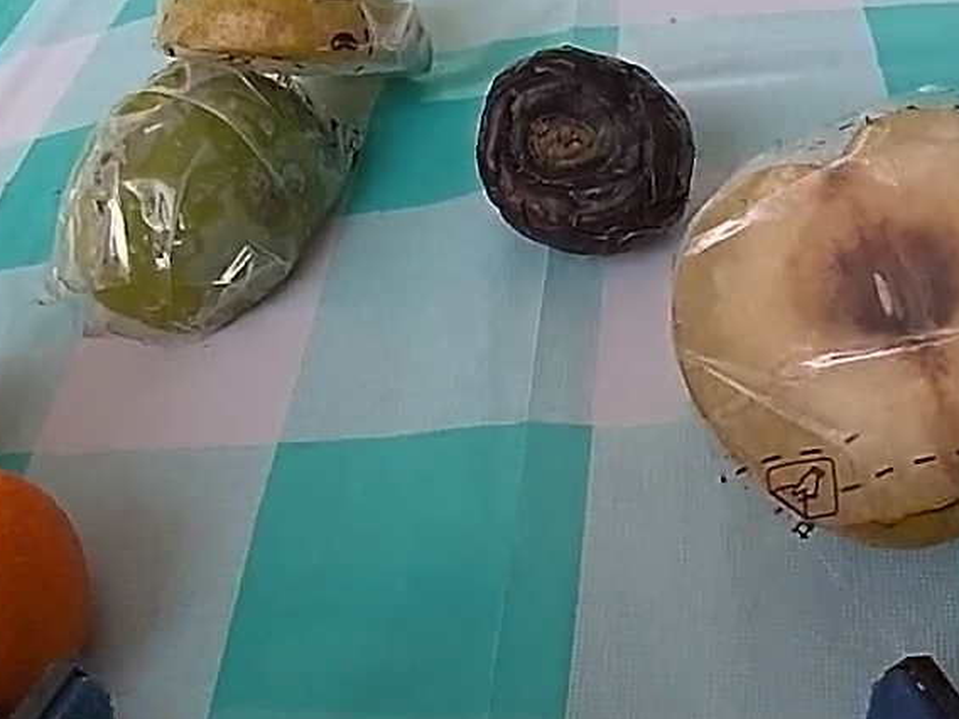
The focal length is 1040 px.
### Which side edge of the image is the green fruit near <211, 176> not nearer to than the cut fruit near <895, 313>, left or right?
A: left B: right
B

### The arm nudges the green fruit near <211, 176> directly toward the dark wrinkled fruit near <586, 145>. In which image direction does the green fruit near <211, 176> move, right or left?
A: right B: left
A

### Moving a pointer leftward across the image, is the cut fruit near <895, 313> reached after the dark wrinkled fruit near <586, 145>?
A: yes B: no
B

